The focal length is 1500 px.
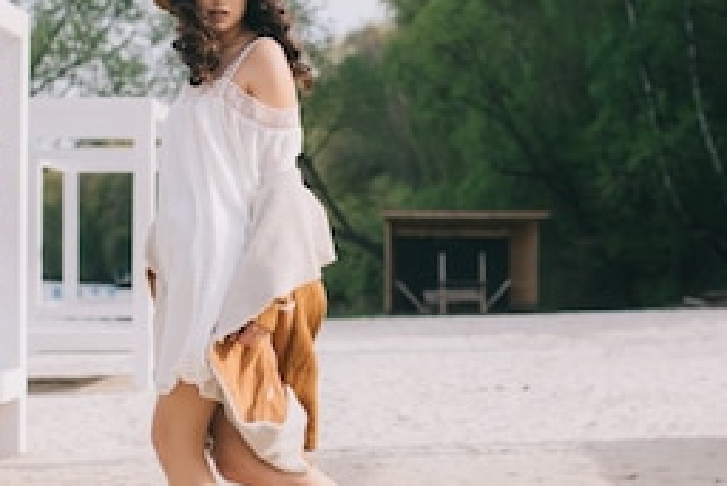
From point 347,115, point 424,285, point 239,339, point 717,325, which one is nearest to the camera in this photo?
point 239,339

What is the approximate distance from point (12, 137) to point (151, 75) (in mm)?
20412

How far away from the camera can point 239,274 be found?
11.5 feet

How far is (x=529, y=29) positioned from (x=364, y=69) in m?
10.1

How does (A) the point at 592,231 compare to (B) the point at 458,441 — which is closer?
(B) the point at 458,441

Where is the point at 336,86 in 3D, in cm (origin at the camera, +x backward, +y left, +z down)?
(-4196, 76, -437)

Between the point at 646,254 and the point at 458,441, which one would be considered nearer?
the point at 458,441

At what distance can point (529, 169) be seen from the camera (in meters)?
33.0

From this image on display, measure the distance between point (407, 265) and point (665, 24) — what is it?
6878 mm

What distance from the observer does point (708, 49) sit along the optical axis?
29.2 metres

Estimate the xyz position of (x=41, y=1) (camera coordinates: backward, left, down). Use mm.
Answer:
(-27393, 5950, -4458)

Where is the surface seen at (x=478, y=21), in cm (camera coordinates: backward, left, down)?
(-3377, -257, -497)

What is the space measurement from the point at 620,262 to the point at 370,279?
12.1 metres

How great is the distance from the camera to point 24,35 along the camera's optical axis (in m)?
8.54

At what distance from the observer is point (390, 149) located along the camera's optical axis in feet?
144

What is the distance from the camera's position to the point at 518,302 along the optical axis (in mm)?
27667

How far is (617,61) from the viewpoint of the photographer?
29387 millimetres

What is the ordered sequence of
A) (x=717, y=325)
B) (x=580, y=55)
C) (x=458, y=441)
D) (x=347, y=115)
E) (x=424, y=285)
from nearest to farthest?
(x=458, y=441)
(x=717, y=325)
(x=424, y=285)
(x=580, y=55)
(x=347, y=115)

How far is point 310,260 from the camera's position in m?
3.61

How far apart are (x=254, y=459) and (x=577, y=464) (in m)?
4.53

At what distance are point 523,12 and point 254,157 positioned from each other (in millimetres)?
31320

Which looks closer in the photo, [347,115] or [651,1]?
[651,1]

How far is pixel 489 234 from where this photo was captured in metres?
27.7
